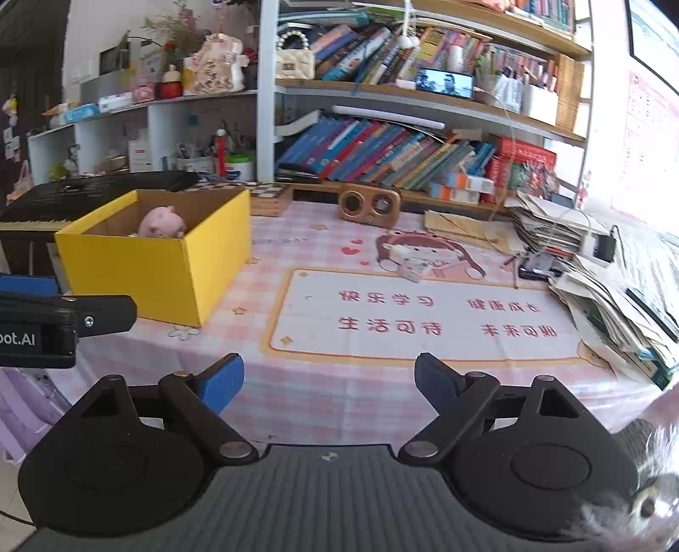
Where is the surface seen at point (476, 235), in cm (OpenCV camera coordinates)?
(35.4, -10.9, 68.6)

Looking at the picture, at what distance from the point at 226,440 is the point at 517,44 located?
3.623ft

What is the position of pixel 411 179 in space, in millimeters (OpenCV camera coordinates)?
(246, -297, 865)

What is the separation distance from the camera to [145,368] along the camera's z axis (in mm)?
362

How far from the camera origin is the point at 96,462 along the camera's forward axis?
41 millimetres

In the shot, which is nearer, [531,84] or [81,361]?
[81,361]

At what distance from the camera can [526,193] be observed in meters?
0.77

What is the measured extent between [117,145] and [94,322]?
1.40m

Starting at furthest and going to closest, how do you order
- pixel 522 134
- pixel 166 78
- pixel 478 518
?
pixel 522 134, pixel 166 78, pixel 478 518

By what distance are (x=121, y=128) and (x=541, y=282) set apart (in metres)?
1.56

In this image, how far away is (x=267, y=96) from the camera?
709 millimetres

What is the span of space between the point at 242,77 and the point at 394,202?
537mm

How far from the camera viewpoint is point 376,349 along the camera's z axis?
0.36 meters

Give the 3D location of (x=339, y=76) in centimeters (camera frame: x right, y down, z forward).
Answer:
(3.3, -55.8, 73.2)

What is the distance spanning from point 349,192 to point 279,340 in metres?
0.43

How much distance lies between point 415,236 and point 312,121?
1.385 feet

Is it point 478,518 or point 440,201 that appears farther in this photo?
point 440,201

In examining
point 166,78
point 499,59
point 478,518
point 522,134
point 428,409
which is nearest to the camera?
point 478,518

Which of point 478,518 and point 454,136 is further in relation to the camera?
point 454,136

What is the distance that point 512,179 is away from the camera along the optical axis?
819mm

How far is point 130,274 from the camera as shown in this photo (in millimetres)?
335

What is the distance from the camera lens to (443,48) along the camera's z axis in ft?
2.15

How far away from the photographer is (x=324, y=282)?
18.91 inches
